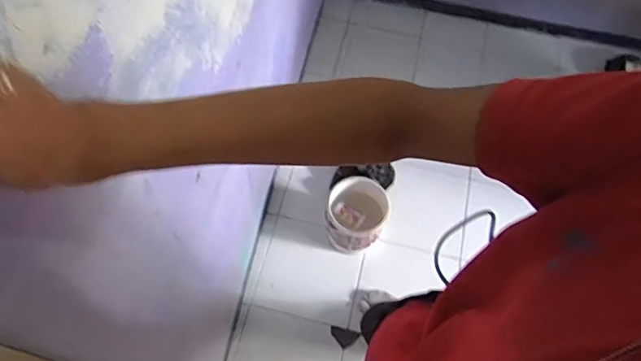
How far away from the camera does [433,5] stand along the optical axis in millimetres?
2177

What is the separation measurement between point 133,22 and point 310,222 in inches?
45.37

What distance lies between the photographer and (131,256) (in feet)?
2.022

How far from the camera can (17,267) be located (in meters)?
0.397

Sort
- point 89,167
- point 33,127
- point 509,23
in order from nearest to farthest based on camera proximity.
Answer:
point 33,127
point 89,167
point 509,23

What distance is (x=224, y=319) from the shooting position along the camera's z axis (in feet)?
4.474

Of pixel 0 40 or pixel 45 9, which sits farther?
pixel 45 9

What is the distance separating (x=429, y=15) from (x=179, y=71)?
167.5cm

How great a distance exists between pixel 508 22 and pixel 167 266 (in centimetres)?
188.7

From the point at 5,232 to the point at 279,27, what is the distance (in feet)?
4.712

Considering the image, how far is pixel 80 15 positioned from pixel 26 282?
23.2 cm

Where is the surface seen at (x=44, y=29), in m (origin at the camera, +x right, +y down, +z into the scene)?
(-0.210, -0.115, 0.375)

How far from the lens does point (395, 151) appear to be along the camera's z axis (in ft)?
1.279

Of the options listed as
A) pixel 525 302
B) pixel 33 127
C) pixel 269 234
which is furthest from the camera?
pixel 269 234

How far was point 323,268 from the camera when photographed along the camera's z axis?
1.603 m

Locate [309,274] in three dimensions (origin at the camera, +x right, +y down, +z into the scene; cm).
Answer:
(-3.6, 30.5, 159.5)

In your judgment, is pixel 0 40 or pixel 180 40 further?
pixel 180 40

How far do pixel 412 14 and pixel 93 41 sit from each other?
1833 millimetres

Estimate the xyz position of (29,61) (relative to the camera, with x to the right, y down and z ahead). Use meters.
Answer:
(-0.217, -0.089, 0.367)

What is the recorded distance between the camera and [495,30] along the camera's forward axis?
215.0 cm

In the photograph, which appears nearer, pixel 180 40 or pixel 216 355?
pixel 180 40

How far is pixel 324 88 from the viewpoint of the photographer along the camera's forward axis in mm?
385

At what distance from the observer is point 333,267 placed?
63.35 inches
